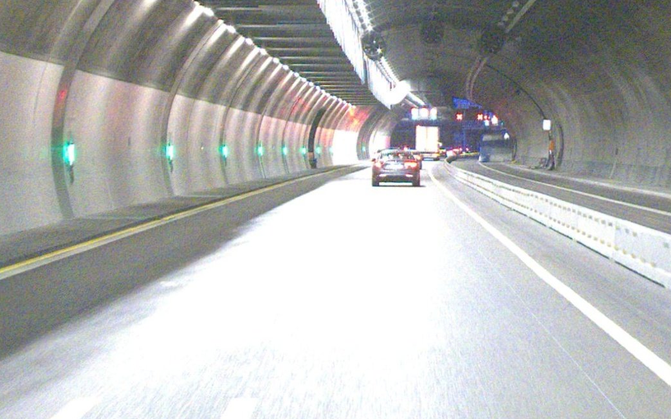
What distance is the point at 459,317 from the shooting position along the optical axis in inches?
761

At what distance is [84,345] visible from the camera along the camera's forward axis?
646 inches

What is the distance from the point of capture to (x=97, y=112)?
150 ft

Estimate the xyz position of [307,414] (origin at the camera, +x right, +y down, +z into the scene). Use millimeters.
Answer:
(-156, 1133, 12275)

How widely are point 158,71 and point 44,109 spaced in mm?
15047

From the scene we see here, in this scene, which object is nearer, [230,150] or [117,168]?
[117,168]

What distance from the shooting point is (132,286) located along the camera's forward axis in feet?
75.9

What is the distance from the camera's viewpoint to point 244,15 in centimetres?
6220

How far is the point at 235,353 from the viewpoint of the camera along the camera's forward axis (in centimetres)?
1593

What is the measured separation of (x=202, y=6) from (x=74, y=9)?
15.6 metres

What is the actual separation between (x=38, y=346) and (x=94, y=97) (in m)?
29.0

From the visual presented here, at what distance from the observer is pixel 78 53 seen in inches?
1634

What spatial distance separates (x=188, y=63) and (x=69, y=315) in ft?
133

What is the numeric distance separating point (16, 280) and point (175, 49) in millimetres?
31206

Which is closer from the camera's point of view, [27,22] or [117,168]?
[27,22]

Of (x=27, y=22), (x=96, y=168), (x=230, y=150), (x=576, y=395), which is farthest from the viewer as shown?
(x=230, y=150)

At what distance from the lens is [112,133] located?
48.6 meters

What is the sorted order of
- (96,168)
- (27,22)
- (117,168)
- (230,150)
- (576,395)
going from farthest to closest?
(230,150) > (117,168) > (96,168) > (27,22) > (576,395)

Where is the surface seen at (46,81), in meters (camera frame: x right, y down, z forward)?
(-5.07, -2.25, 38.92)

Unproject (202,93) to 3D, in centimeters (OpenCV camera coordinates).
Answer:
(-399, -346, 6632)

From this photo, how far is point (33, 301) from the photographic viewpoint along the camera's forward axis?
21.0 meters

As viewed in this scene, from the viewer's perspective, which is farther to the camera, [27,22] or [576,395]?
[27,22]

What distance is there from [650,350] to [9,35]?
20.0 metres
